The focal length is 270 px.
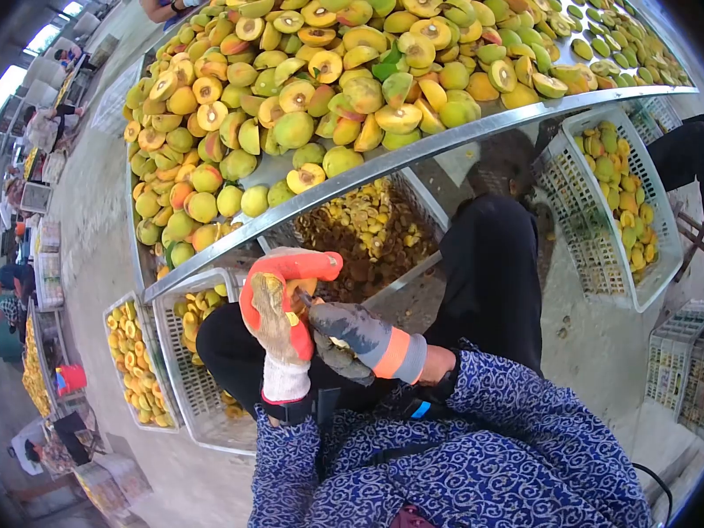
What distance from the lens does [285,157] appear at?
46.2 centimetres

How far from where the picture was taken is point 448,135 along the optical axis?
345 millimetres

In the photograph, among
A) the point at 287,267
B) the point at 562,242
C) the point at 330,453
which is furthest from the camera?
the point at 562,242

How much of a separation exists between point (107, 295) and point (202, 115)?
149.7 centimetres

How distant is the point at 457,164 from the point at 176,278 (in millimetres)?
811

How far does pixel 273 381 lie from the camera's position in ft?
0.926

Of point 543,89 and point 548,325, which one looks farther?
point 548,325

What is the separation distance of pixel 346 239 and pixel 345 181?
382mm

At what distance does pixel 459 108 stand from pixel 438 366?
0.358 m

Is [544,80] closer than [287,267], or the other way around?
[287,267]

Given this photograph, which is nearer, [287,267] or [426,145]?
[287,267]

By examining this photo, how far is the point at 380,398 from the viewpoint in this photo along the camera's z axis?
37.1 centimetres

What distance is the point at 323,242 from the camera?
784 millimetres

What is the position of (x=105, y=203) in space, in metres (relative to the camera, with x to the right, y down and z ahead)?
(-1.524, -0.397, 1.134)

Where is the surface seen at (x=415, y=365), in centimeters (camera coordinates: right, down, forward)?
(6.8, 10.8, 27.0)

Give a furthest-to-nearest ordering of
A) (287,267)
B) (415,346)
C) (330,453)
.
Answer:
(330,453) → (415,346) → (287,267)

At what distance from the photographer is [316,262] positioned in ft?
0.829

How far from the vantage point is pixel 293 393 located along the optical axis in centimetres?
28.8

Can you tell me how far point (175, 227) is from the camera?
0.446 meters

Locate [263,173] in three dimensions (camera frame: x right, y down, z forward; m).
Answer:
(-0.163, -0.171, 0.468)

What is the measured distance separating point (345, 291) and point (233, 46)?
0.643 m

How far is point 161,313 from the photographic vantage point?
2.262 feet

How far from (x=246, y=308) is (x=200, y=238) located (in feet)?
0.919
